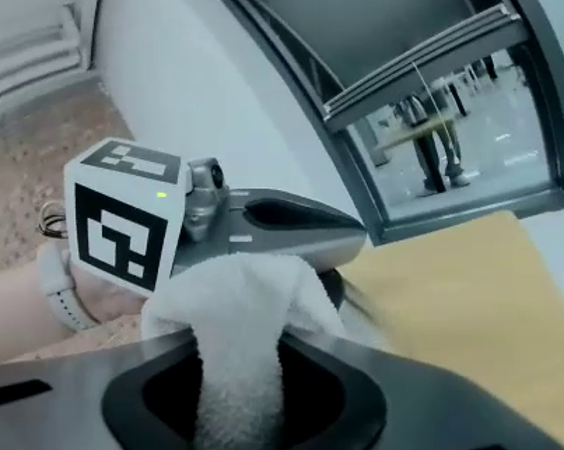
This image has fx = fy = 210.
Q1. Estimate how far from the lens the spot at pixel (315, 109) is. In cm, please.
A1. 86.3 cm

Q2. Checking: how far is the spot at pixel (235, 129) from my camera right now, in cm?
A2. 81.5 cm

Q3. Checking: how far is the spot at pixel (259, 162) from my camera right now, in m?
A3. 0.850 m

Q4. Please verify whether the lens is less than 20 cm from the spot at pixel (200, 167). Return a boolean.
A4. True

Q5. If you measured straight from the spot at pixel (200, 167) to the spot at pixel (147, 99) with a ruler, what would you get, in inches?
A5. 53.2 in

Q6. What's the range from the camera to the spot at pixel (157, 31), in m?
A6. 0.687 m

